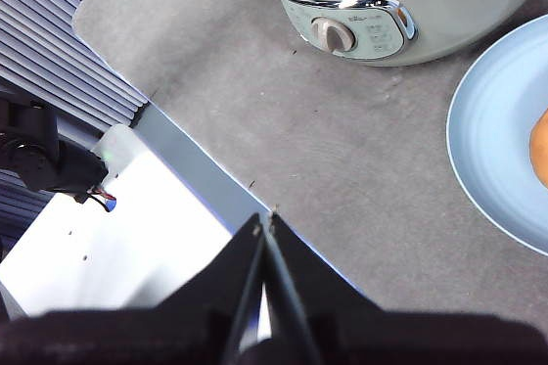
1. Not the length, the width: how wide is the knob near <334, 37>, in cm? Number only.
4
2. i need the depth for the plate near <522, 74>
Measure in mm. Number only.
360
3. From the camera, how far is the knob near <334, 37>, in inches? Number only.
15
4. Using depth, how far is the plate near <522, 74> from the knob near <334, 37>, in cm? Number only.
15
